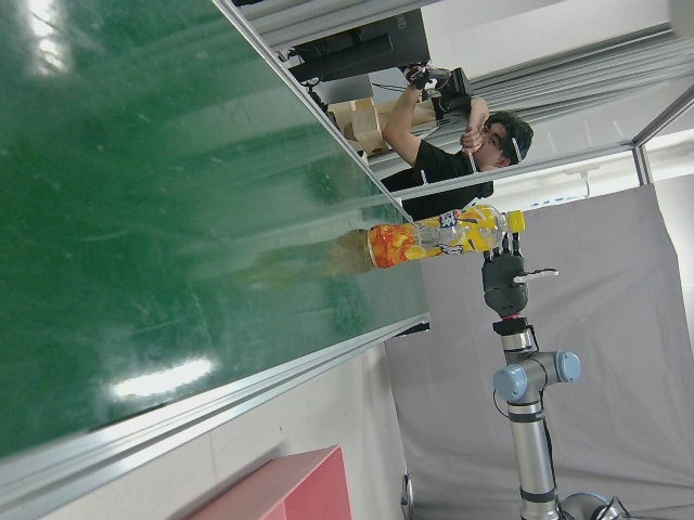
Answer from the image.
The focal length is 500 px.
Measured in 3D, the distance from the point at (283, 262) to the point at (465, 451) is 1.4 m.
Comparing the point at (657, 411) and the point at (283, 262), the more distant object is the point at (657, 411).
From the point at (657, 411) to the point at (126, 431) it is 1.7 m.
Between the point at (126, 431) and the point at (599, 469), the one that comes first in depth is the point at (126, 431).
